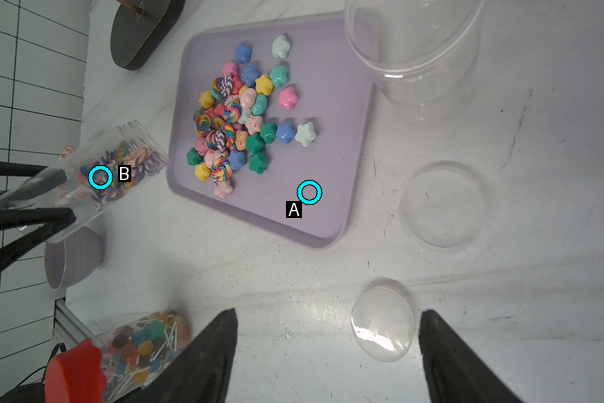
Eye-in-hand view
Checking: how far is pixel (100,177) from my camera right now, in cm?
22.8 cm
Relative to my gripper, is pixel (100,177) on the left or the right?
left
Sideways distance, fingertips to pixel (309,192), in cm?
left by 2.2 cm
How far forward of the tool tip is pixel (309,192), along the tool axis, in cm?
17.4 cm
